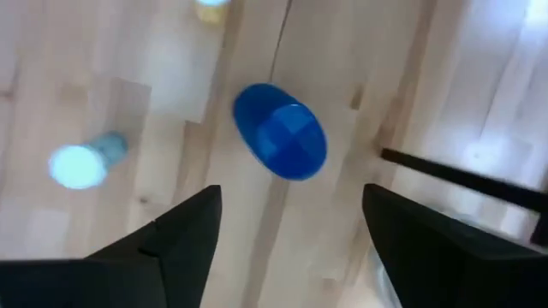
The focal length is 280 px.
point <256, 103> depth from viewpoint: 199 millimeters.
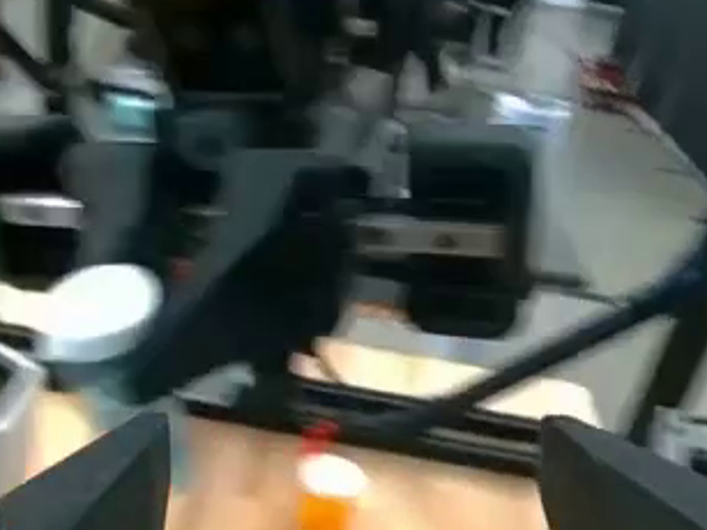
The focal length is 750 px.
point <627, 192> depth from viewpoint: 4061 millimeters.
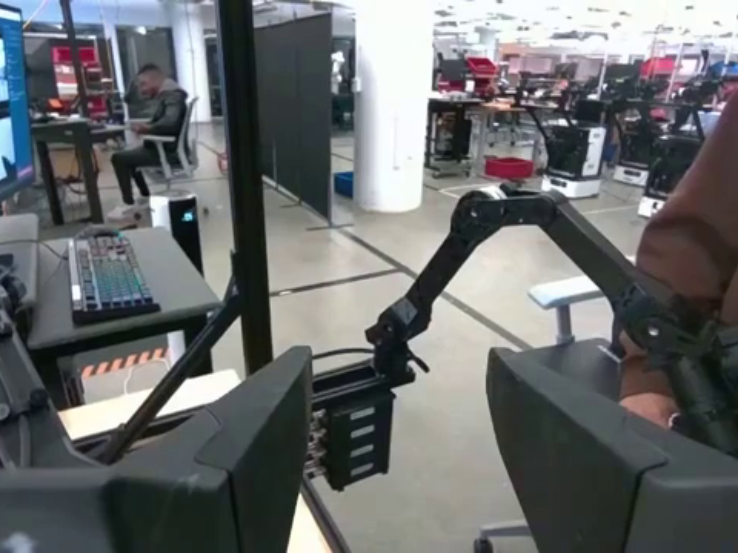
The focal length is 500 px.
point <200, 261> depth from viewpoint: 1702 millimeters.
